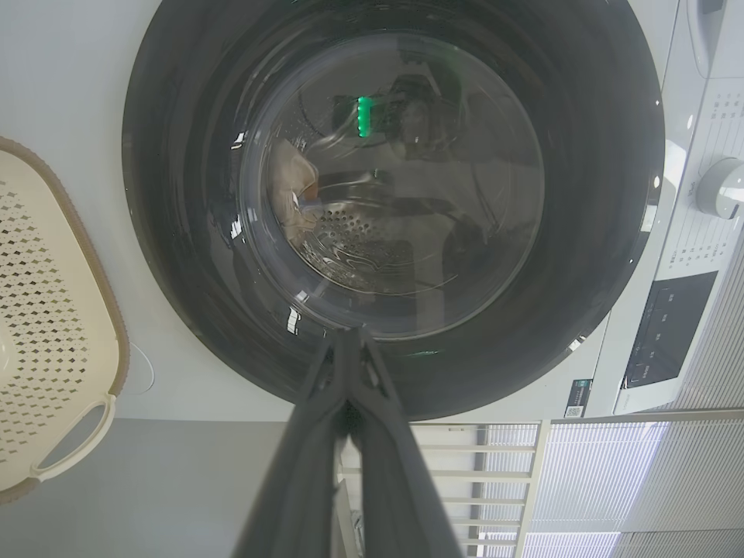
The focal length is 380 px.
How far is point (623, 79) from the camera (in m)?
0.269
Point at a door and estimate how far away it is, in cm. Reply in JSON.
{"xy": [187, 233], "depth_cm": 35.0}
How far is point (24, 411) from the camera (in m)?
0.382
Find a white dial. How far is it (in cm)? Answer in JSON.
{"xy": [728, 187], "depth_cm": 32.6}
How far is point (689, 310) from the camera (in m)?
0.402
